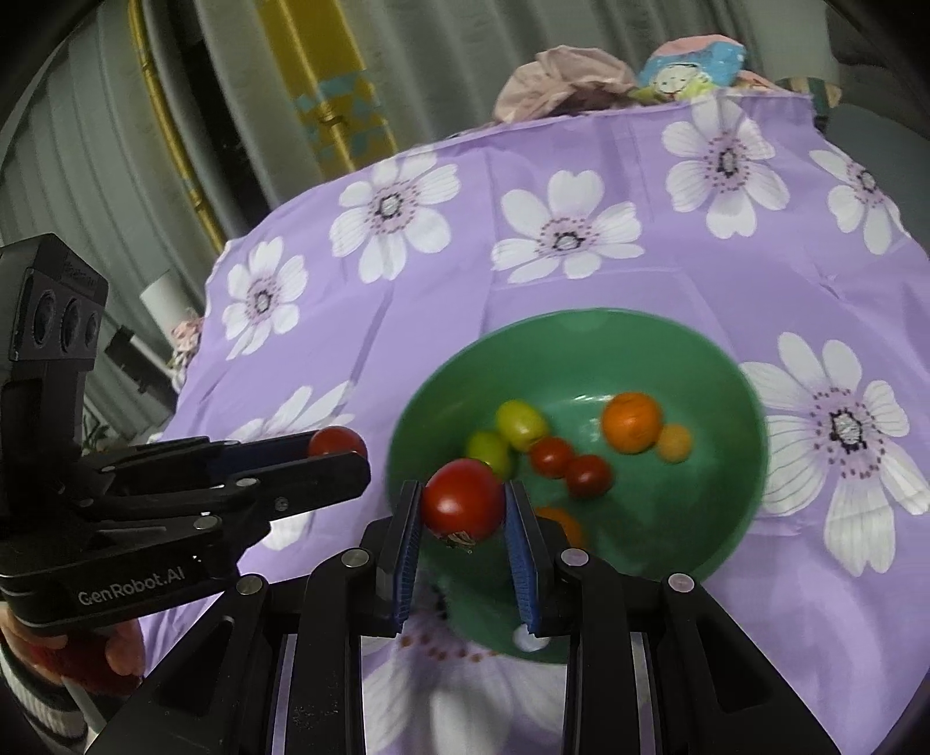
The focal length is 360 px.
Input: Any idea how wide the tomato at (463,499) is, in centimeters? Number only.
Output: 2.7
Input: please estimate depth for the green bowl at (663,520)
Measure in centimeters. Number only.
Output: 18.6
Input: In this picture, how far from the camera is the red fruit at (334,439), in centimeters? Number only.
Output: 13.8
